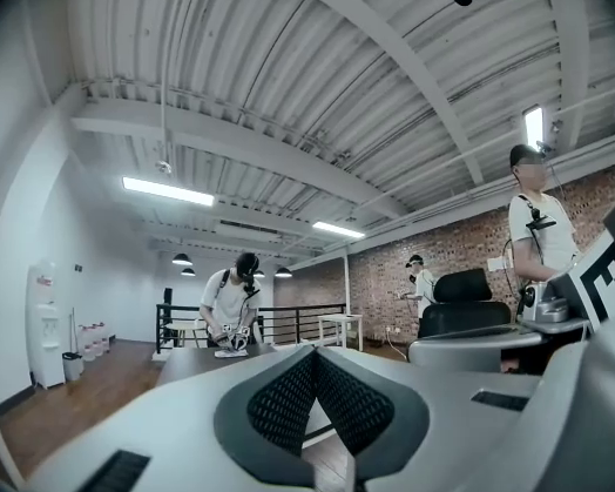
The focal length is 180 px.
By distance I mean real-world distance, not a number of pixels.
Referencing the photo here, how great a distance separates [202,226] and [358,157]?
165.86 inches

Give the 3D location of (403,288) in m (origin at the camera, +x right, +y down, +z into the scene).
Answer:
(2.115, 0.930, 3.550)

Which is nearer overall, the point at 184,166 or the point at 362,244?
the point at 184,166

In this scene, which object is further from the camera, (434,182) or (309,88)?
(434,182)

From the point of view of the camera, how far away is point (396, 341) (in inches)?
134.35

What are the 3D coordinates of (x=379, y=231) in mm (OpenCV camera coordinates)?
(1714, -345, 4021)

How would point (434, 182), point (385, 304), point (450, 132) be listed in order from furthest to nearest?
point (385, 304)
point (434, 182)
point (450, 132)

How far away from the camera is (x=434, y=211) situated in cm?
300.6

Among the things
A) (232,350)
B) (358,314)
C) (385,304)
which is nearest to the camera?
(232,350)

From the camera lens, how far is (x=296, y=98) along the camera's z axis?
4.914 ft

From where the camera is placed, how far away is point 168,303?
336.0cm

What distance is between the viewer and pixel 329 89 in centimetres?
140.1

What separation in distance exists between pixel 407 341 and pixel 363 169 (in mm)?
3538

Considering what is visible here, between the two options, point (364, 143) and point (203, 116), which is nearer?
point (203, 116)

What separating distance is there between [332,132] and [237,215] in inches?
96.77

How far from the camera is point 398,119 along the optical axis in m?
1.644

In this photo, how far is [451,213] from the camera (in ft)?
9.323

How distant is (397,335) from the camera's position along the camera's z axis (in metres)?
3.425

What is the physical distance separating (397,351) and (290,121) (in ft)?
13.950

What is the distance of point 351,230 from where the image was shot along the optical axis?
336.3cm

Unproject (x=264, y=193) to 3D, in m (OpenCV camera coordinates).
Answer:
(-0.789, -0.975, 3.168)

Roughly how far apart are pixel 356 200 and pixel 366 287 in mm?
2550

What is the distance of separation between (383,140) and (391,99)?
588mm
